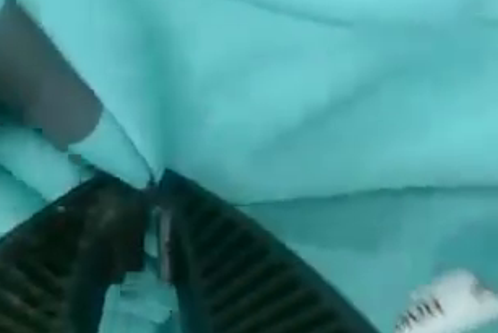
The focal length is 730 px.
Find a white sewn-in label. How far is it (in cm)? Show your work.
Position in the image: (455, 304)
Opposite edges: (396, 326), (490, 291)
Size in pixels = √((490 − 396)² + (326 − 291)²) = 100 px
True size ≈ 1.9 cm
Depth = focal length × true size ÷ size in pixels = 730 × 1.9 ÷ 100 = 13.9 cm
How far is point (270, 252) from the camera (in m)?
0.109
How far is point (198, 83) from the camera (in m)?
0.125
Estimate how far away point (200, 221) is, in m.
0.118
